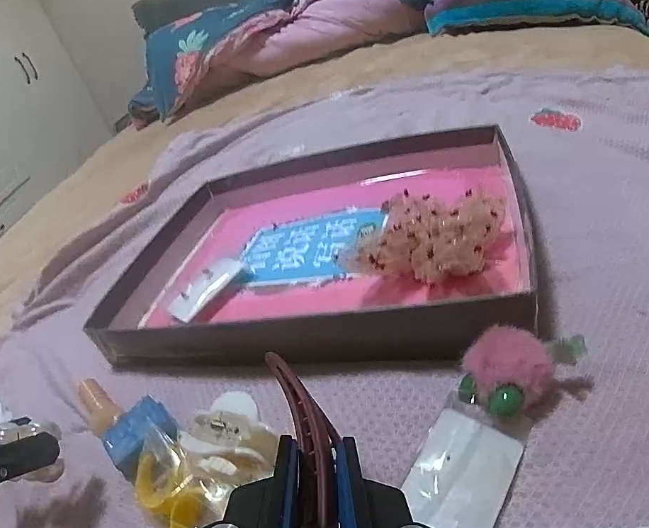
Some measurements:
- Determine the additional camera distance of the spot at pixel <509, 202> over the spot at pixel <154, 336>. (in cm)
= 4.3
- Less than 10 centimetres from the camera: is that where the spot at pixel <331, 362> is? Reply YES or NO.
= NO.
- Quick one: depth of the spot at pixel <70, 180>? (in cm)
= 134.0
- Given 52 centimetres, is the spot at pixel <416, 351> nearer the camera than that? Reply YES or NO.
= YES.
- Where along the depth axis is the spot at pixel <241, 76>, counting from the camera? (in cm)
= 132.4
